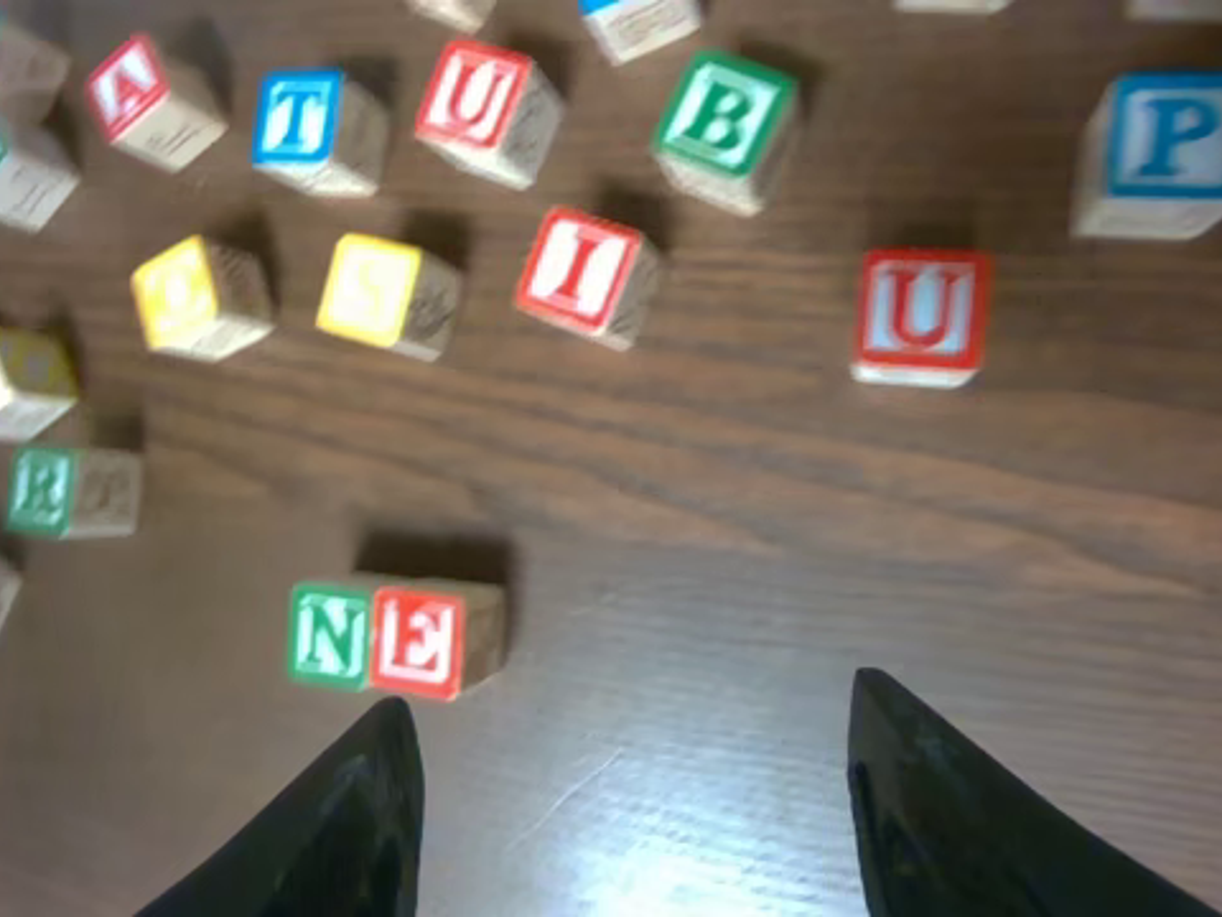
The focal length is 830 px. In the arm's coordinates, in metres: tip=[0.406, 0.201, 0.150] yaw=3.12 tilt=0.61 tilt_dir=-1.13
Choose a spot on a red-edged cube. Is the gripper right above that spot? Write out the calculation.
Red-edged cube: at (927, 289)
Going straight down, the gripper lands at: (772, 628)
Gap right in the image ≈ 0.044 m
Gap up in the image ≈ 0.089 m
Image right, in the arm's axes = (cos(yaw), sin(yaw)) = (cos(3.12), sin(3.12)) = (-1.000, 0.022)
Image up, in the arm's axes = (-sin(yaw), cos(yaw)) = (-0.022, -1.000)
Move = gap right · image right + gap up · image up = 0.044 · (-1.000, 0.022) + 0.089 · (-0.022, -1.000) = (-0.046, -0.088) m
Goal = tip + move = (0.406, 0.201) + (-0.046, -0.088) = (0.360, 0.113) m
Length of the move = √((-0.046)² + (-0.088)²) = 0.099 m
Lined up (within 0.02 m)? 0.099 ≥ 0.02, so no
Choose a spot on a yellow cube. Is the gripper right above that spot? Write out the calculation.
Yellow cube: at (390, 306)
Going straight down, the gripper lands at: (772, 628)
Gap right in the image ≈ -0.110 m
Gap up in the image ≈ 0.097 m
Image right, in the arm's axes = (cos(yaw), sin(yaw)) = (cos(3.12), sin(3.12)) = (-1.000, 0.022)
Image up, in the arm's axes = (-sin(yaw), cos(yaw)) = (-0.022, -1.000)
Move = gap right · image right + gap up · image up = -0.110 · (-1.000, 0.022) + 0.097 · (-0.022, -1.000) = (0.108, -0.099) m
Goal = tip + move = (0.406, 0.201) + (0.108, -0.099) = (0.514, 0.102) m
Length of the move = √(0.108² + (-0.099)²) = 0.147 m
Lined up (within 0.02 m)? 0.147 ≥ 0.02, so no
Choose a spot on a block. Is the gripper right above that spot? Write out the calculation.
Block: at (1174, 128)
Going straight down, the gripper lands at: (772, 628)
Gap right in the image ≈ 0.100 m
Gap up in the image ≈ 0.122 m
Image right, in the arm's axes = (cos(yaw), sin(yaw)) = (cos(3.12), sin(3.12)) = (-1.000, 0.022)
Image up, in the arm's axes = (-sin(yaw), cos(yaw)) = (-0.022, -1.000)
Move = gap right · image right + gap up · image up = 0.100 · (-1.000, 0.022) + 0.122 · (-0.022, -1.000) = (-0.103, -0.120) m
Goal = tip + move = (0.406, 0.201) + (-0.103, -0.120) = (0.303, 0.081) m
Length of the move = √((-0.103)² + (-0.120)²) = 0.158 m
Lined up (within 0.02 m)? 0.158 ≥ 0.02, so no
